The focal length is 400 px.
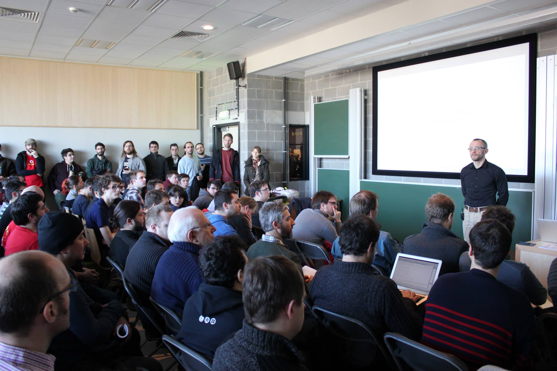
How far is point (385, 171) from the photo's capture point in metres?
6.82

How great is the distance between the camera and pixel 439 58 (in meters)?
5.88

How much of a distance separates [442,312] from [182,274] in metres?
1.31

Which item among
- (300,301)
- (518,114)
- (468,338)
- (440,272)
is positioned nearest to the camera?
(300,301)

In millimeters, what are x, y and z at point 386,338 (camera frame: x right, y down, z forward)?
(453, 647, 1695)

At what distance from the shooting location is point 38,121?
7.96 metres

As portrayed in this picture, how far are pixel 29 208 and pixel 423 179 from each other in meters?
5.28

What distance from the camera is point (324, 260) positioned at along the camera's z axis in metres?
3.88

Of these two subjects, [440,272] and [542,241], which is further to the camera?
[542,241]

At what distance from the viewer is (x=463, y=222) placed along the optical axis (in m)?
4.96

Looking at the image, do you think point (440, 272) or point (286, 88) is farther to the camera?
point (286, 88)

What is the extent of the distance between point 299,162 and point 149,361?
705 cm

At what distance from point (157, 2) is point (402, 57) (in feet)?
12.4

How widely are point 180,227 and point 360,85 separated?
561 centimetres

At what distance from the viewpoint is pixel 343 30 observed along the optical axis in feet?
19.2

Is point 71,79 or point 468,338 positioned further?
point 71,79

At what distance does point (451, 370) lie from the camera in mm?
1539

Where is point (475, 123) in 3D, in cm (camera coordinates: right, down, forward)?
(272, -85, 554)

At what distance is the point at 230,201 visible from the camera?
11.9 feet

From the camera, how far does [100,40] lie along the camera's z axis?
662cm

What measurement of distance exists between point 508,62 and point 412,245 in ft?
12.0

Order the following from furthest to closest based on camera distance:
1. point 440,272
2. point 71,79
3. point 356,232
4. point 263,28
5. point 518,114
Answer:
point 71,79 > point 263,28 > point 518,114 > point 440,272 > point 356,232

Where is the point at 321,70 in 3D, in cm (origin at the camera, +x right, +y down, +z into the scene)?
(78, -208, 727)
